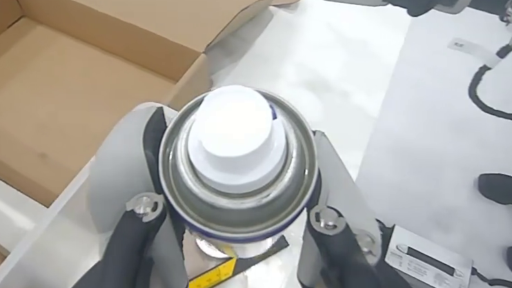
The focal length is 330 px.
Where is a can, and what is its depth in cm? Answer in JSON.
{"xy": [239, 153], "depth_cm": 8.5}
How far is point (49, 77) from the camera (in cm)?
42.2
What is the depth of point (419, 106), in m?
1.343
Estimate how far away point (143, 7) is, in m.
0.412
